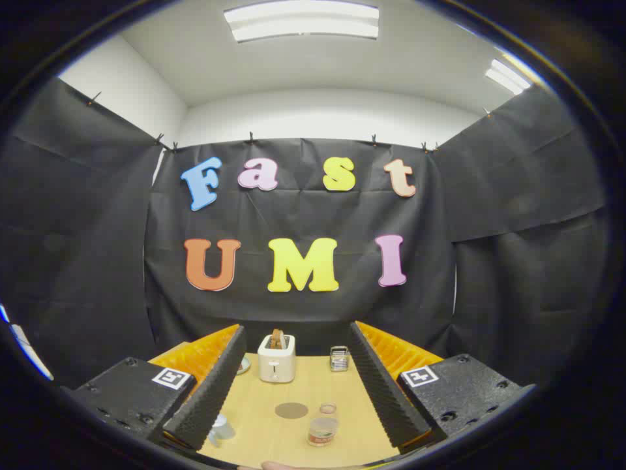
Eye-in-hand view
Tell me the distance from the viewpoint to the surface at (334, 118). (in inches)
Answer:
57.7 in
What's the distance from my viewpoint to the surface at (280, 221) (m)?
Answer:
1.125 m
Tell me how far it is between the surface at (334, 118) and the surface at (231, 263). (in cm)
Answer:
143.8 cm
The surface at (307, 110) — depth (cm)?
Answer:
149.9 cm
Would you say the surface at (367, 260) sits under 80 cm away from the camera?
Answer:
no
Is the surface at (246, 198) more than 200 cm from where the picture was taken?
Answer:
no
